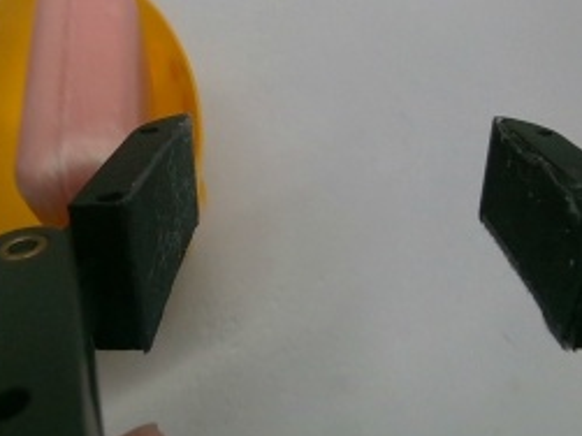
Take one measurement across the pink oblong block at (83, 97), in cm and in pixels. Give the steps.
Actual span: about 3.1 cm
Edge pixels: (27, 90), (144, 105)
Apparent span = sqrt((144 - 27)^2 + (105 - 90)^2) = 118 px
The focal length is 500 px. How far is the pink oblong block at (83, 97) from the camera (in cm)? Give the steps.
Depth = focal length * actual span / apparent span = 500 * 3.1 / 118 = 13.1 cm
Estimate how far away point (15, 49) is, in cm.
17.8
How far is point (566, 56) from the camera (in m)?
0.288
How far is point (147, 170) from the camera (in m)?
0.085
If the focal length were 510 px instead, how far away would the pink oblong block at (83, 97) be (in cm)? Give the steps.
Depth = focal length * actual span / apparent span = 510 * 3.1 / 118 = 13.4 cm
